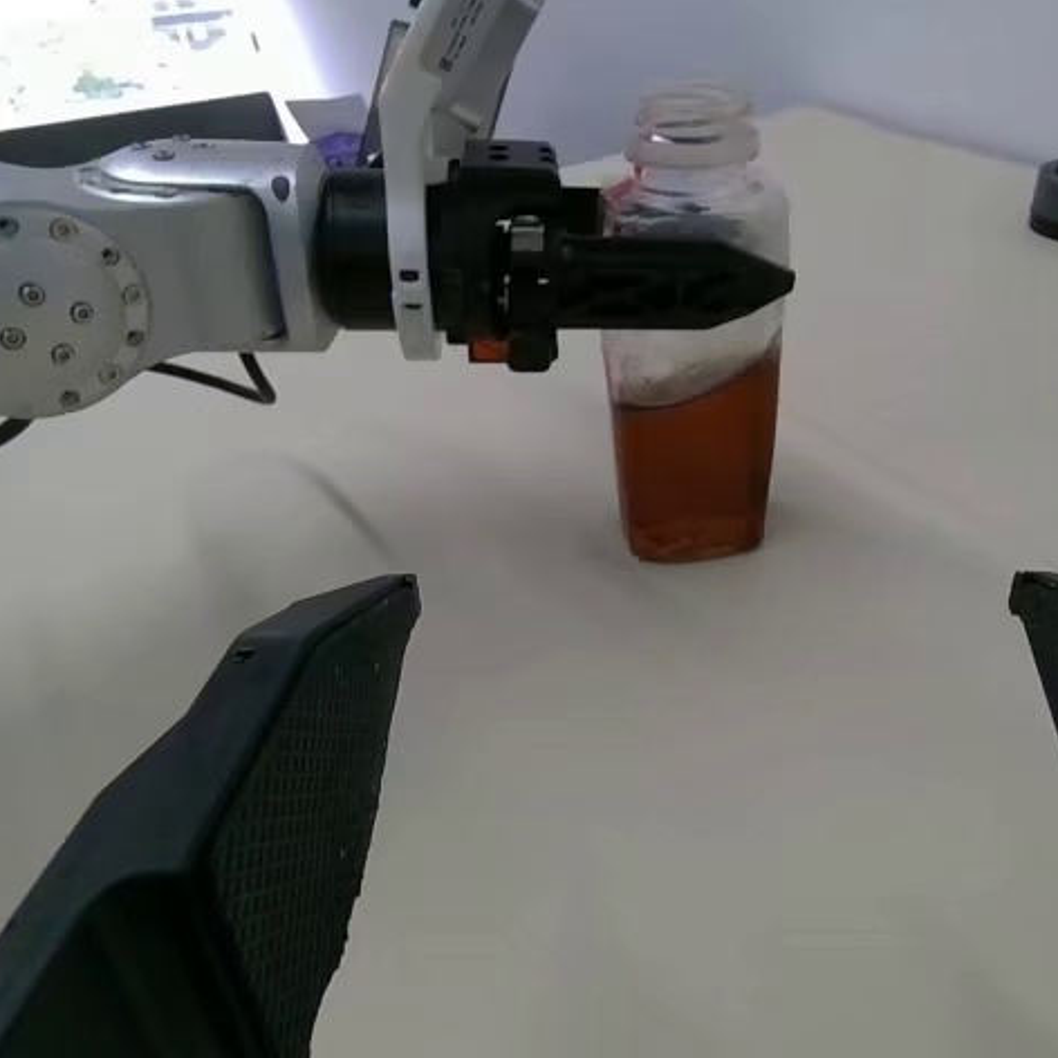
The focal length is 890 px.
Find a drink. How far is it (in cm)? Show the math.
Location: (695, 458)
Edge pixels: (618, 460), (772, 449)
Apparent span = √((772 − 618)² + (460 − 449)²) = 154 px
Physical span ≈ 5.5 cm
Depth = focal length × physical span / apparent span = 890 × 5.5 / 154 = 31.8 cm
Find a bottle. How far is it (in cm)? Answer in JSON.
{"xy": [691, 395], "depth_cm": 28.8}
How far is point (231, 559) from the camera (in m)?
0.348
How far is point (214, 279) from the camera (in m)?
0.248
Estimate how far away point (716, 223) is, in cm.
25.5
